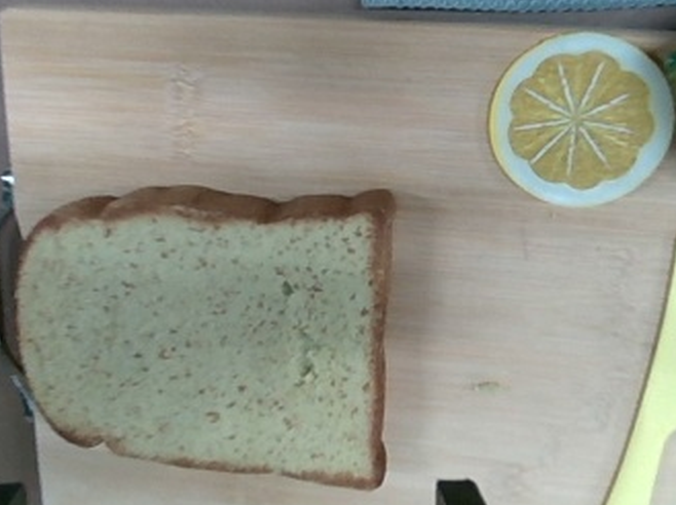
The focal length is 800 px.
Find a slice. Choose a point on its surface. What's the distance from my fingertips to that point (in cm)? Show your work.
Where the fingertips would meet: at (233, 501), depth ≈ 16.4 cm
Slice: at (202, 327), depth ≈ 29.6 cm
Forward = object depth - fingertip depth = 29.6 - 16.4 = 13.2 cm
Right of the fingertips ≈ -2.0 cm
Down from the fingertips ≈ -1.7 cm
Distance = √(forward² + right² + down²) = √(13.2² + (-2.0)² + (-1.7)²) = 13.5 cm
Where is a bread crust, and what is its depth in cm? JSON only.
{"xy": [202, 204], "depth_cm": 28.4}
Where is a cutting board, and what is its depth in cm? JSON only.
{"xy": [524, 300], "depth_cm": 28.8}
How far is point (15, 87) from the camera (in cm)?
29.3
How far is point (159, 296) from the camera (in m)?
0.29
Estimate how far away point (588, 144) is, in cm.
26.4
